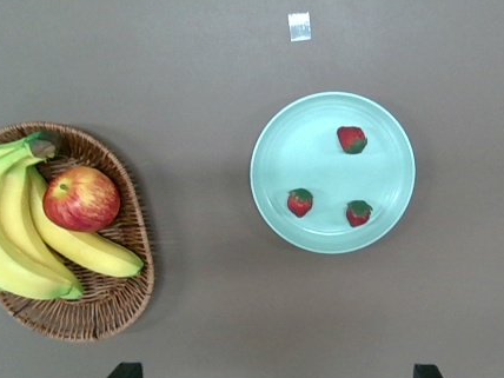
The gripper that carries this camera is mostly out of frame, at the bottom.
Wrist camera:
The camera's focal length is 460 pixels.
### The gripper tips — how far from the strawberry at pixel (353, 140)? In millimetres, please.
392 millimetres.

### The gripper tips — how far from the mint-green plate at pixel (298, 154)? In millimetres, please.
412 millimetres.

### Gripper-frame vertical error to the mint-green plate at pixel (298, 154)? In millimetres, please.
84 millimetres up.

